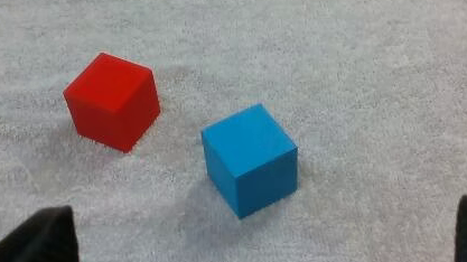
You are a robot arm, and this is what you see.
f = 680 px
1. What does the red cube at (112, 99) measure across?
0.054 metres
